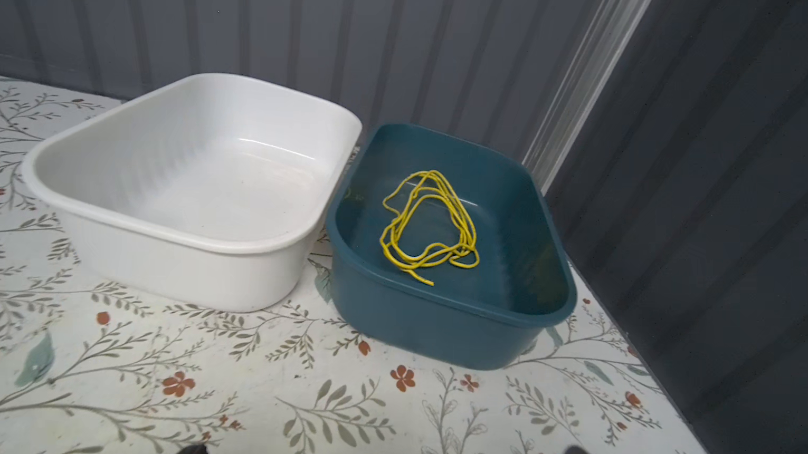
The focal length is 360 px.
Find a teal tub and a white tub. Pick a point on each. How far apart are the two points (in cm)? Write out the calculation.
Teal tub: at (433, 332), depth ~ 21.4 cm
White tub: at (180, 262), depth ~ 19.2 cm
Offset in the image plane ~ 14.4 cm
Depth offset = 21.4 - 19.2 = 2.2 cm
Straight-line distance = sqrt(offset in the image plane**2 + depth offset**2) = sqrt(14.4**2 + 2.2**2) = 14.6 cm
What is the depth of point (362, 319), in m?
0.225
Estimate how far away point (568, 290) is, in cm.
22.1
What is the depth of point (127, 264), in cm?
20.0
